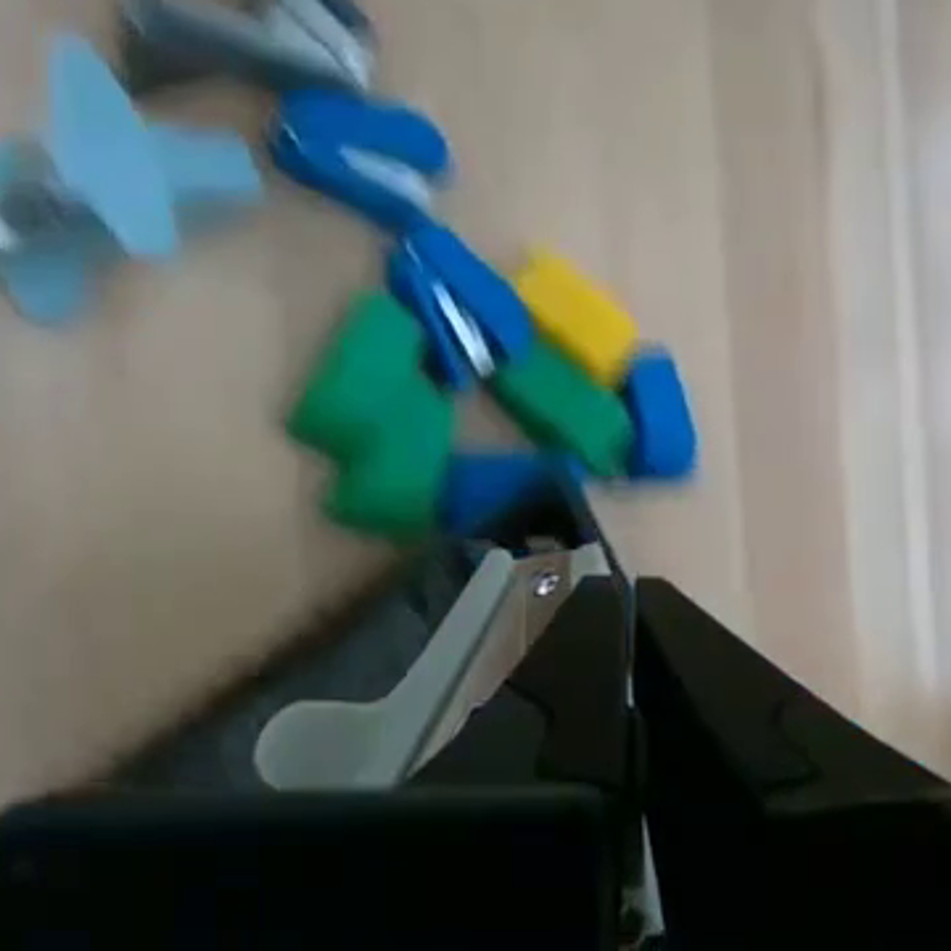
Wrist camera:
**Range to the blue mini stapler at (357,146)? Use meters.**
about 0.19 m

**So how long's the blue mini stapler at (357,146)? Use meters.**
about 0.04 m

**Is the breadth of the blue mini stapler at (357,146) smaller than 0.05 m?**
yes

